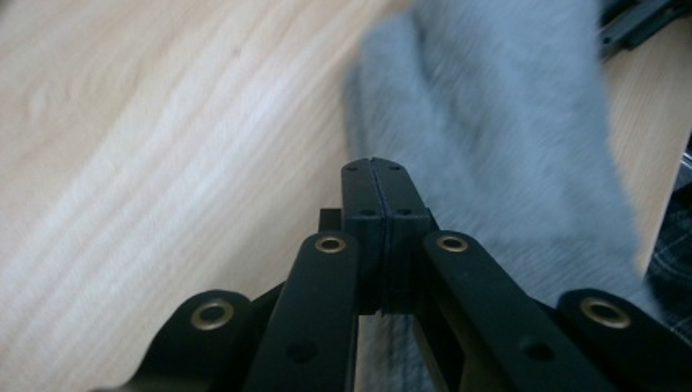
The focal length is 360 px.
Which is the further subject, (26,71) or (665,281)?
(665,281)

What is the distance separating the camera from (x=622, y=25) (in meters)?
0.174

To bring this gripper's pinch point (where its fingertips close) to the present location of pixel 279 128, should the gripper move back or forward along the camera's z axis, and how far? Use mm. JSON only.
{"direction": "forward", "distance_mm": 60}

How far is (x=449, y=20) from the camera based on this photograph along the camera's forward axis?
0.177 meters

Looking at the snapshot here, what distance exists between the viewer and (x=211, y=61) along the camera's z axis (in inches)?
6.98

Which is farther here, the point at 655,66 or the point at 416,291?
the point at 655,66

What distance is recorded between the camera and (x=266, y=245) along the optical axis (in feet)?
0.501

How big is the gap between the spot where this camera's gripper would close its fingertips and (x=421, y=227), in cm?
2.9

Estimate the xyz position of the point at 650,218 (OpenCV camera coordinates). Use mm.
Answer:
(166, 12, 191)

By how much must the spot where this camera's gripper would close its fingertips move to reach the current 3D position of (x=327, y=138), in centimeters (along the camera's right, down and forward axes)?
(-1.9, -3.0, 6.2)

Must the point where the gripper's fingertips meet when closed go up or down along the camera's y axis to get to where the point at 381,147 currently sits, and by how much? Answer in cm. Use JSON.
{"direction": "up", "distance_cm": 2.4}

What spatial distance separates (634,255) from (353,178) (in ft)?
0.504

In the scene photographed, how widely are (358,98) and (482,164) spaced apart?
7.0 centimetres

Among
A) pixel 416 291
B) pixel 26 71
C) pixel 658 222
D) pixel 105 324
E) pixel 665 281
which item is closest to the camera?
pixel 416 291

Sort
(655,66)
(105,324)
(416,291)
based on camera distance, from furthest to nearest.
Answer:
(655,66) > (105,324) > (416,291)

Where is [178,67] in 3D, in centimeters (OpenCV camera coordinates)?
(-8.2, -6.3, 17.3)

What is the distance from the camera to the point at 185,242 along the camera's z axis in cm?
14.8

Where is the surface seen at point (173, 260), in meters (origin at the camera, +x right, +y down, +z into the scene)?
(-0.071, 0.026, 0.145)

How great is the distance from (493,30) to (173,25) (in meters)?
0.162

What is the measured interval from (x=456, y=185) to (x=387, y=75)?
0.062 m

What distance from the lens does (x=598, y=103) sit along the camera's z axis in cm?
19.0

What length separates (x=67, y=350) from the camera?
0.423ft

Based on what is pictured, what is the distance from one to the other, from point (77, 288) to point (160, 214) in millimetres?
40

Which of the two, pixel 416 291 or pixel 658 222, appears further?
pixel 658 222

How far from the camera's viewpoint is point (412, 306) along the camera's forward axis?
3.37 inches

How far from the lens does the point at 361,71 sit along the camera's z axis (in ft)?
0.594

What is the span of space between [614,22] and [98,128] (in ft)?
0.829
